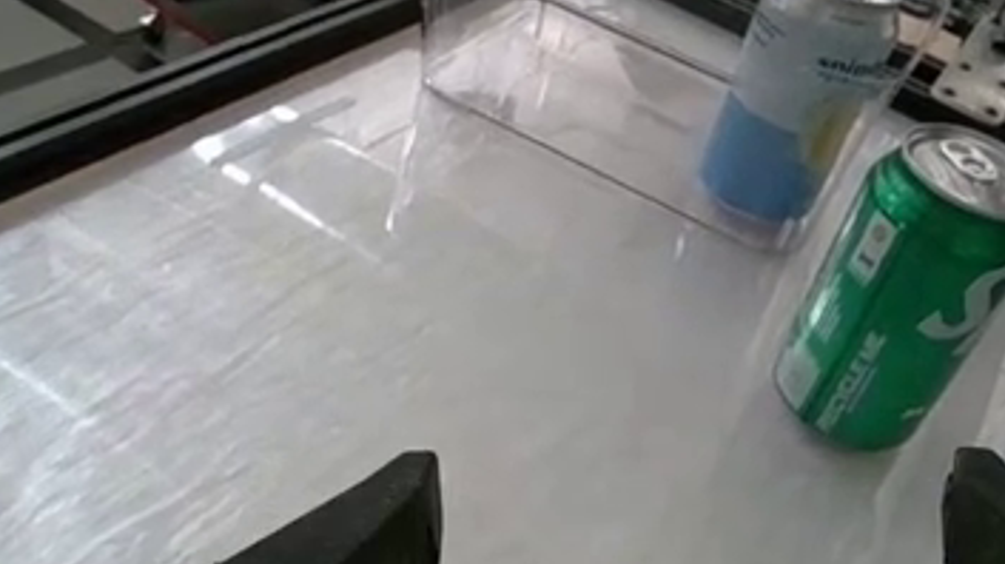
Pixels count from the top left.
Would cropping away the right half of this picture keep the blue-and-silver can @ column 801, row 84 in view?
no

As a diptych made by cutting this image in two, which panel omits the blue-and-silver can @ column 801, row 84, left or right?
left

